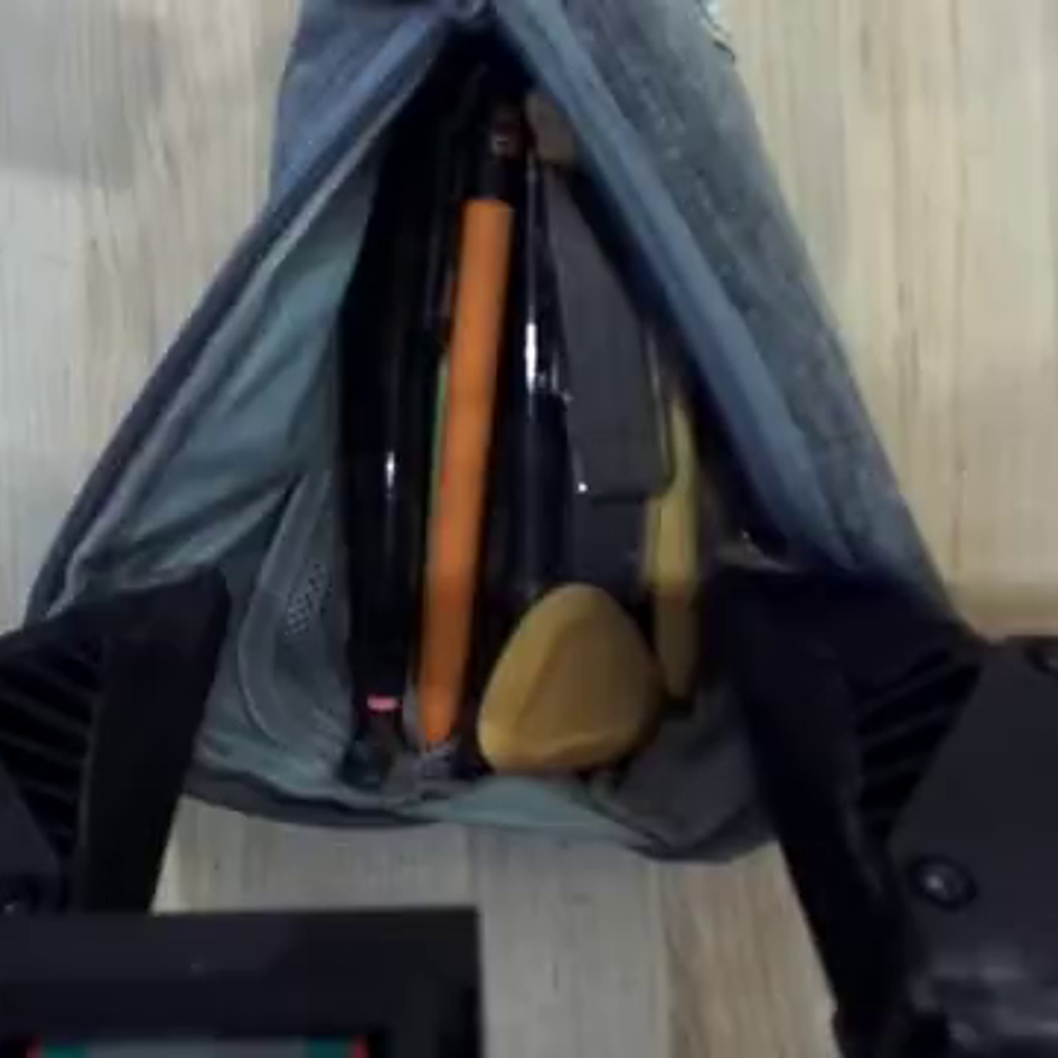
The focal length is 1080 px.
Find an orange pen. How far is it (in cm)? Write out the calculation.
Position in the image: (459, 442)
Edges: (431, 742), (502, 105)
Size in pixels = √((502 - 431)² + (742 - 105)²) = 641 px
True size ≈ 13.0 cm
Distance = focal length × true size / size in pixels = 1080 × 13.0 / 641 = 21.9 cm
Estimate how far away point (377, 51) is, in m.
0.201
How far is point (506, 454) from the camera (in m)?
0.220
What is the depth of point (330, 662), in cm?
23.3
